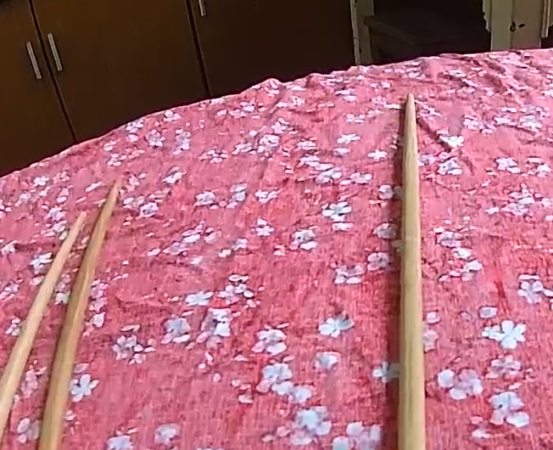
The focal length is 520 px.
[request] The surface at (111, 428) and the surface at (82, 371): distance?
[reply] 3.1 cm
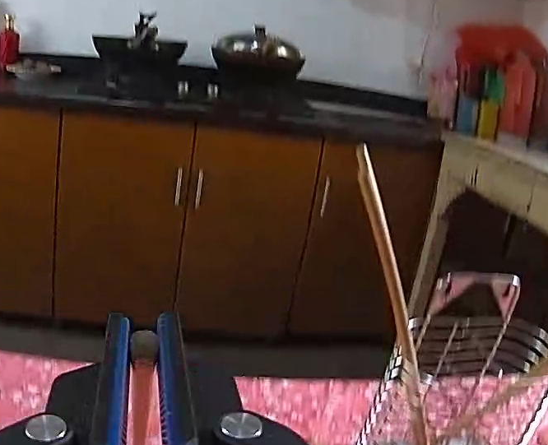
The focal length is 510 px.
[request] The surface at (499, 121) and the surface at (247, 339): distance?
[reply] 131.2 cm
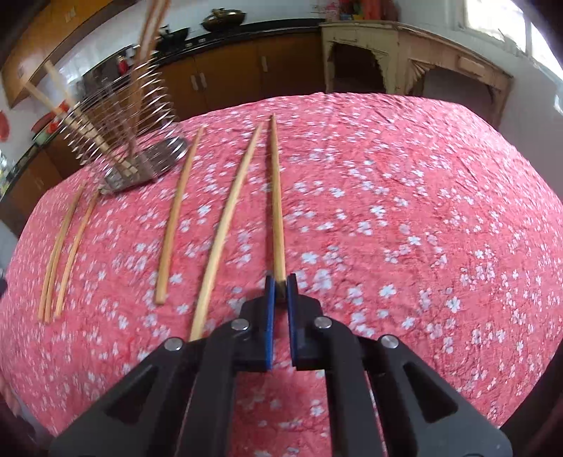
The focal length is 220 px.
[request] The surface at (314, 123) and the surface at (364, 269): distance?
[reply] 20.8 cm
